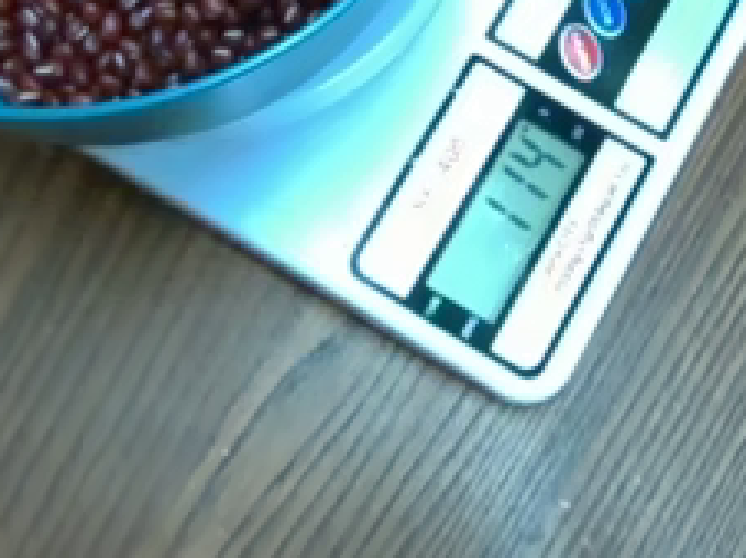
Q1. How wide must the gripper open to fit around the display? In centimetres, please.
A1. 2.0

Q2. How long is the display from one end to the other? In centimetres, please.
A2. 5.1

Q3. From this vantage point, how far off is the white scale? In centimetres, please.
A3. 27.7

